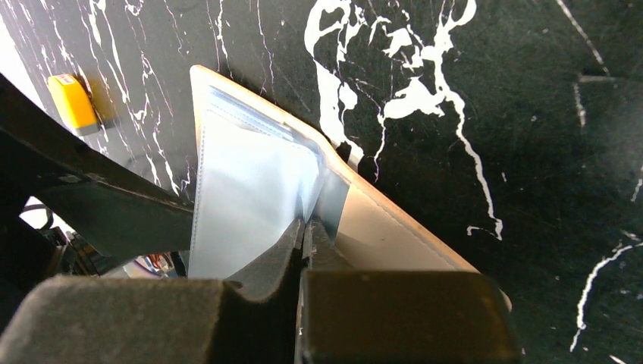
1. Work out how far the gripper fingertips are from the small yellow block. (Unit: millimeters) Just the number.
294
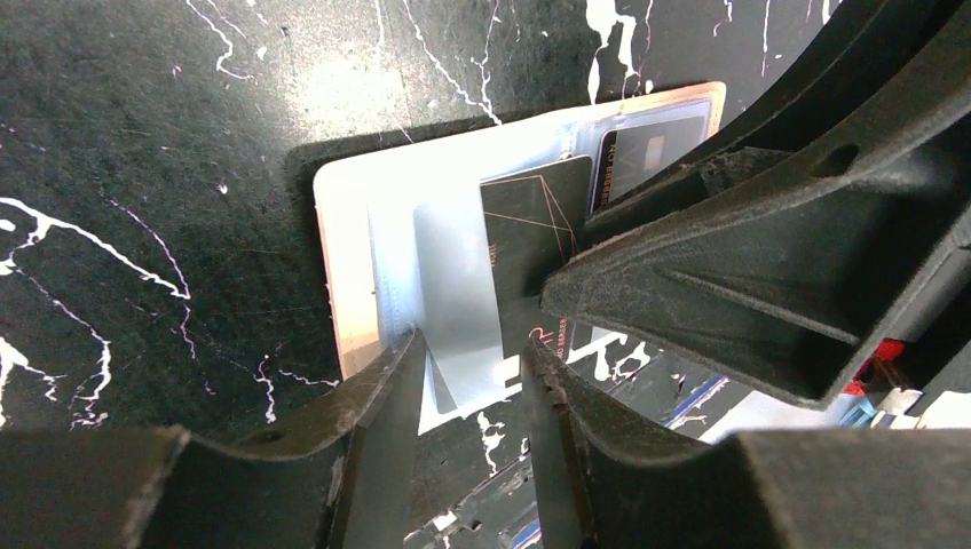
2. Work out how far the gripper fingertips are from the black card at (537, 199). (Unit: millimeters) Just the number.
46
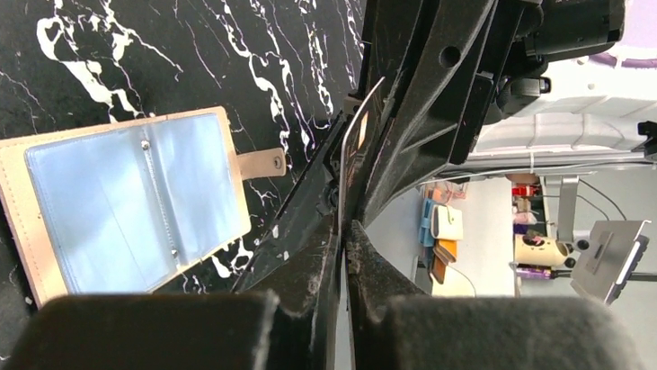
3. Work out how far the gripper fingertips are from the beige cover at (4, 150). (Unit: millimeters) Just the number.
155
